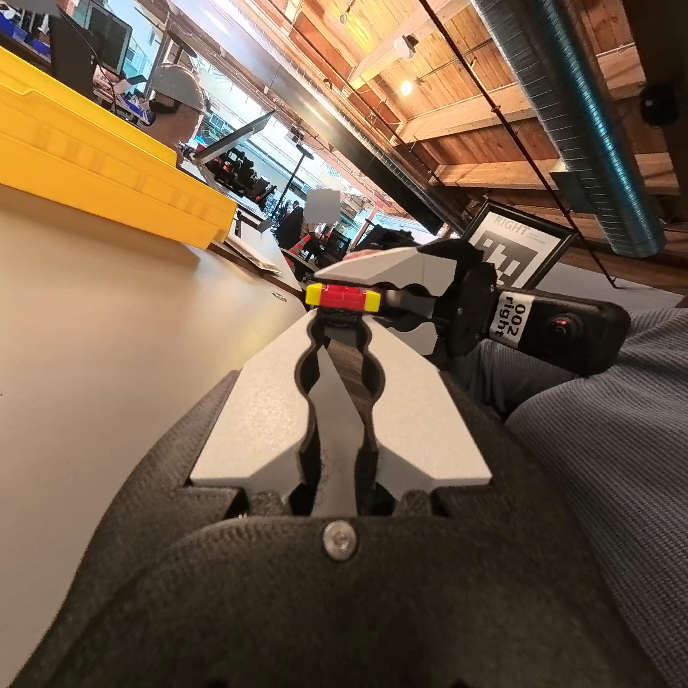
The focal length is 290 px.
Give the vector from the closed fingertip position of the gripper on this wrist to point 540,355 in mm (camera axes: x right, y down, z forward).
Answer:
(135, 23, 47)

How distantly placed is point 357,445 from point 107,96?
204.97 inches

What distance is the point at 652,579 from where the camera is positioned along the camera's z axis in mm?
151

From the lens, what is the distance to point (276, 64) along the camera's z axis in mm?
4742

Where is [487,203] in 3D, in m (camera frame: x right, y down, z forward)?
(0.390, -0.381, 0.785)

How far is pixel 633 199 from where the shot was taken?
9.044 feet

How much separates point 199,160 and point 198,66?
5.962m

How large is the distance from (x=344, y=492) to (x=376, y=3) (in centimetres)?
549.5

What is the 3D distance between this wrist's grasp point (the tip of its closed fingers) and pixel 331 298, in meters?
0.027

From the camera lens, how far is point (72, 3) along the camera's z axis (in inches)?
153.64

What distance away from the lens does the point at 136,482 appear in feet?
0.205

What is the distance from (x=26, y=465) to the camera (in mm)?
117

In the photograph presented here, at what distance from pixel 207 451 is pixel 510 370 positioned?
1.299 feet

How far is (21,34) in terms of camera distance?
255.1 cm

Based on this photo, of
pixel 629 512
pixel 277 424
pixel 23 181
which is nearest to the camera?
pixel 277 424

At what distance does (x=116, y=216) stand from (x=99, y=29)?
2.802 metres

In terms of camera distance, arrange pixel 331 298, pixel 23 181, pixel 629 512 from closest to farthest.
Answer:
pixel 331 298 → pixel 629 512 → pixel 23 181

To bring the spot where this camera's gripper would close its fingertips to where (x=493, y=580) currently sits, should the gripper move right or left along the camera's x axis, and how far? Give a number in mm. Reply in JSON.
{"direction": "right", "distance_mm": 23}

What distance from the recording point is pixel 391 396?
8.6cm

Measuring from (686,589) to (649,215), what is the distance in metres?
4.255

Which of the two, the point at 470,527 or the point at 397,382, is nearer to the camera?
the point at 470,527

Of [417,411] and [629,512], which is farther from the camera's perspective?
[629,512]

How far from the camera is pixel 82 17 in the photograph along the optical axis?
3.911 meters

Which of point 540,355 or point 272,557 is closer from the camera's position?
point 272,557

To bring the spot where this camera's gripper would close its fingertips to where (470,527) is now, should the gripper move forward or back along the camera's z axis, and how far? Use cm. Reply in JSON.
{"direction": "back", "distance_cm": 10.0}

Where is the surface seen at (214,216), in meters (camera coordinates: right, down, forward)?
(-0.214, -0.211, 0.476)

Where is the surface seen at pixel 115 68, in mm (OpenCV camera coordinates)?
(-1581, -1909, 2001)
